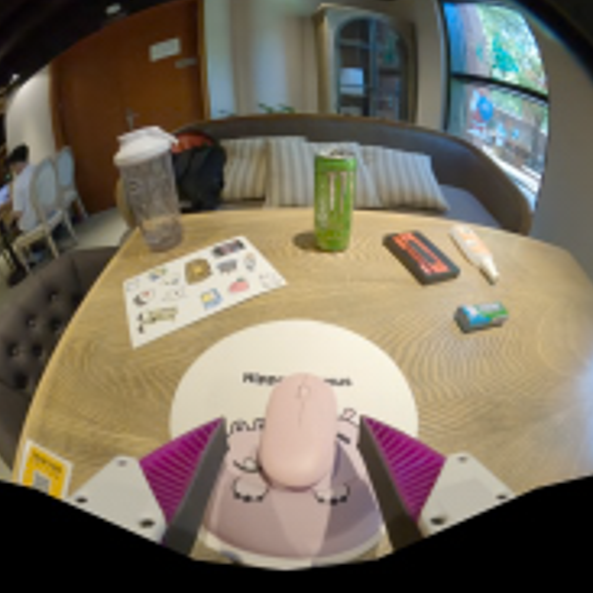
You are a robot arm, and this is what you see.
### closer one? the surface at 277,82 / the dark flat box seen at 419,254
dark flat box seen at 419,254

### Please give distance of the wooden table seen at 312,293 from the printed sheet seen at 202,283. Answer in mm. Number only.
152

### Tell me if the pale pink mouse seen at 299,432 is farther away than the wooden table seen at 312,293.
no

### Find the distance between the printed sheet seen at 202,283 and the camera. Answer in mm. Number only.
378

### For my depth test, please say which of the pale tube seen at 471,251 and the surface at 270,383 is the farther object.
pale tube seen at 471,251

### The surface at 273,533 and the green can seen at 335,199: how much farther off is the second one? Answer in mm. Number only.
221

